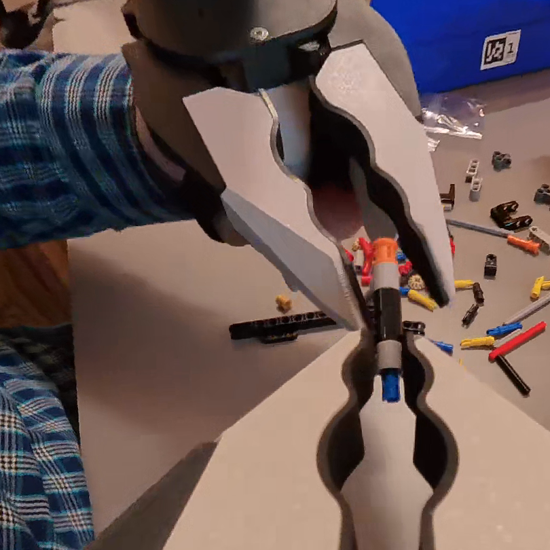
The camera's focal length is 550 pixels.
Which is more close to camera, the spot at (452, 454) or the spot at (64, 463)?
The spot at (452, 454)
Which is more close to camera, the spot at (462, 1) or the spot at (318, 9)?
The spot at (318, 9)
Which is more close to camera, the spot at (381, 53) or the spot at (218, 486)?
The spot at (218, 486)
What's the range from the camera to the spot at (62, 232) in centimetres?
Roughly 39.4 cm
